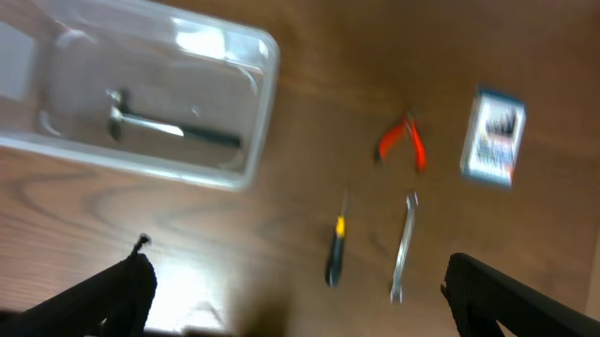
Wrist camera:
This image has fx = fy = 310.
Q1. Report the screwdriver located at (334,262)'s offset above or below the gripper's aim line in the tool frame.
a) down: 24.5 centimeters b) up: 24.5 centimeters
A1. a)

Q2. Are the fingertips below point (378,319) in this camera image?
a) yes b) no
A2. b)

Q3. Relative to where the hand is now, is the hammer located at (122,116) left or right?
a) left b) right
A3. a)

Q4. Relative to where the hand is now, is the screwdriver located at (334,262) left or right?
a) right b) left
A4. a)

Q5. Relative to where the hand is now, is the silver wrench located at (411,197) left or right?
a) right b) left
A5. a)

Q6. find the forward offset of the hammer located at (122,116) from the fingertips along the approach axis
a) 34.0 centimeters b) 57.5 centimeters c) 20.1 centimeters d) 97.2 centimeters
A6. a)

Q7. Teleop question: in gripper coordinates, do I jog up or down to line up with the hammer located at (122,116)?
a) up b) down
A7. b)

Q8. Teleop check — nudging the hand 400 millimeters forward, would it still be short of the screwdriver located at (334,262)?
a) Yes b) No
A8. b)

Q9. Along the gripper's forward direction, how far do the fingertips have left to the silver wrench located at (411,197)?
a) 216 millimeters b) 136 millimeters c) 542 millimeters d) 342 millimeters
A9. d)

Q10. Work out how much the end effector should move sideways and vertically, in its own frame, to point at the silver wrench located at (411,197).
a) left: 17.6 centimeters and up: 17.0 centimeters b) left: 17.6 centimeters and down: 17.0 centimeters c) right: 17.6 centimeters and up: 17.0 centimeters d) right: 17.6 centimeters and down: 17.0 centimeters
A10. d)

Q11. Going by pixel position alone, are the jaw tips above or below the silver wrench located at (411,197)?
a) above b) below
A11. b)

